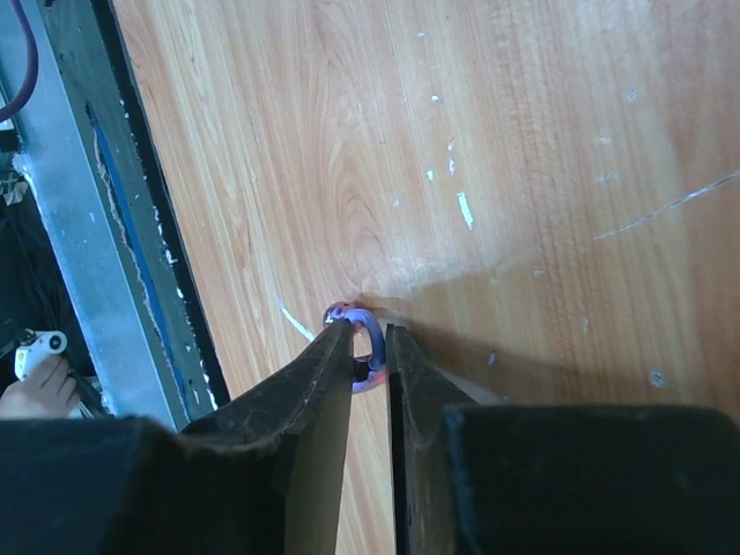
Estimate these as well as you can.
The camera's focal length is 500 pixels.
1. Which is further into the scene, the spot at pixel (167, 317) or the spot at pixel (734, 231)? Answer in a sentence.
From the camera's viewpoint, the farther of the spot at pixel (167, 317) and the spot at pixel (734, 231) is the spot at pixel (167, 317).
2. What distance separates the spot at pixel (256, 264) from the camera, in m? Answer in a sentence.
The camera sees the spot at pixel (256, 264) at a depth of 0.218 m.
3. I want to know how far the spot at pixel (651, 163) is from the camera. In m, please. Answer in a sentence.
The spot at pixel (651, 163) lies at roughly 0.083 m from the camera.
